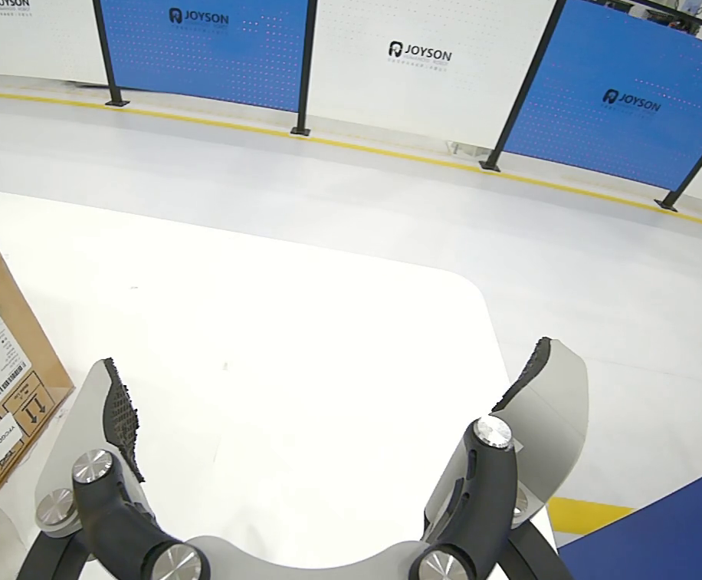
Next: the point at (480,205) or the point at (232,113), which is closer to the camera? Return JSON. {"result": "point at (480,205)"}
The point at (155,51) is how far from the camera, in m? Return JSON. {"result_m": 2.4}
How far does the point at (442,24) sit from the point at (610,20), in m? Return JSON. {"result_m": 0.9}
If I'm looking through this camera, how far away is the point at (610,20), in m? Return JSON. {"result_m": 2.2}
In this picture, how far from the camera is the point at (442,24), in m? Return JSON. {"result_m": 2.3}
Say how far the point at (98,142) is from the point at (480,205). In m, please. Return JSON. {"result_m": 2.3}
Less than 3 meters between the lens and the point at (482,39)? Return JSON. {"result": true}
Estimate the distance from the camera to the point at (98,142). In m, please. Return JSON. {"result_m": 2.1}
